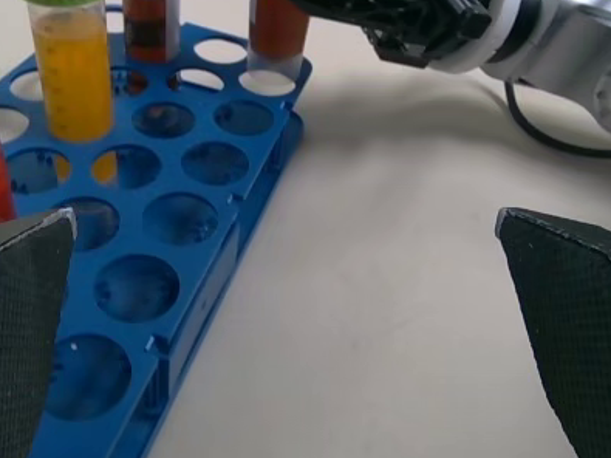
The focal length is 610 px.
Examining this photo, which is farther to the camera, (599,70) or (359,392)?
(599,70)

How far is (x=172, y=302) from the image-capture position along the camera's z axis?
19.5 cm

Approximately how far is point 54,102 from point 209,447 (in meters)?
0.141

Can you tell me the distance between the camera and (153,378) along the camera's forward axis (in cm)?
19.1

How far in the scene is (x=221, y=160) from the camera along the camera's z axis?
0.251 metres

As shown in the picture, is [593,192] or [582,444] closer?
[582,444]

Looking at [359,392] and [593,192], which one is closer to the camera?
[359,392]

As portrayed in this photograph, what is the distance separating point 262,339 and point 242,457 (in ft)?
0.153

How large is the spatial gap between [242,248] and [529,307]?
7.06 inches

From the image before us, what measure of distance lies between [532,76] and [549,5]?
0.040 m

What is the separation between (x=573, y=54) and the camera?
31.0 cm

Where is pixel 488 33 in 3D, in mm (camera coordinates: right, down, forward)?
(83, -90, 282)

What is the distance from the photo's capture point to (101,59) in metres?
0.223

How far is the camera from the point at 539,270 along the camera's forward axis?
0.094 metres

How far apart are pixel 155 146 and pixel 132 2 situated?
7.6 cm

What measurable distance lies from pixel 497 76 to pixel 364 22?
9.8 cm

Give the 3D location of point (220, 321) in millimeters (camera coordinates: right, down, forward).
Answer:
(-34, 36, 242)

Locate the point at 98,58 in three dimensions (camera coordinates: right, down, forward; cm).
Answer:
(-8.0, -6.6, 22.2)

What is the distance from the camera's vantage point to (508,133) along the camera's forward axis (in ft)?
1.190

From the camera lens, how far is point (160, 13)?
271mm

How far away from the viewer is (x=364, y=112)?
14.00 inches

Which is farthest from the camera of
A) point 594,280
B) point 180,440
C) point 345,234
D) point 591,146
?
point 591,146

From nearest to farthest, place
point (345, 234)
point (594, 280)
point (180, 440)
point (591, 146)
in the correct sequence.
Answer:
point (594, 280), point (180, 440), point (345, 234), point (591, 146)
